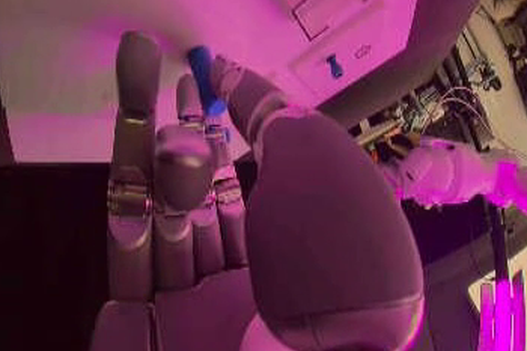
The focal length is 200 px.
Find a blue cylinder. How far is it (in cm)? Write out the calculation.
Position in the image: (199, 57)
Endpoints: (196, 47), (216, 114)
Size in pixels = √((216 − 196)² + (114 − 47)²) = 70 px
True size ≈ 4.3 cm
Distance from the camera = focal length × true size / size in pixels = 200 × 4.3 / 70 = 12.3 cm
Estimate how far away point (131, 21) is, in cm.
9.7
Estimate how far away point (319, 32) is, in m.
0.15
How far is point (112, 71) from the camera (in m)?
0.12
